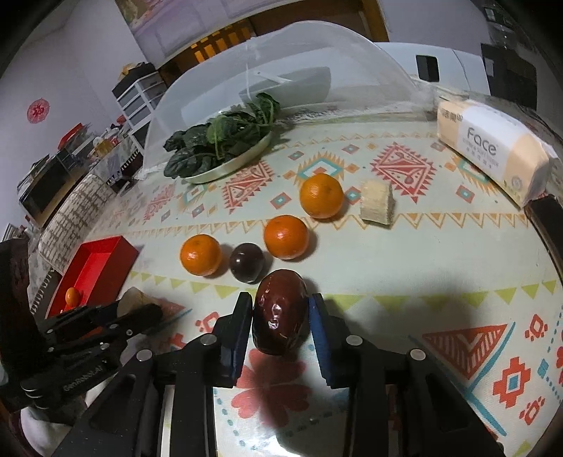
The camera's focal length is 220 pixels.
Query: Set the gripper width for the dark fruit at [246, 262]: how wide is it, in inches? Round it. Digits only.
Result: 1
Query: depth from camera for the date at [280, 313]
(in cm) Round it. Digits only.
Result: 11
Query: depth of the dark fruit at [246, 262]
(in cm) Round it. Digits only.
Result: 15
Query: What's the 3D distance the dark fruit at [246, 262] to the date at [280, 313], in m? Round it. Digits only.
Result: 0.05
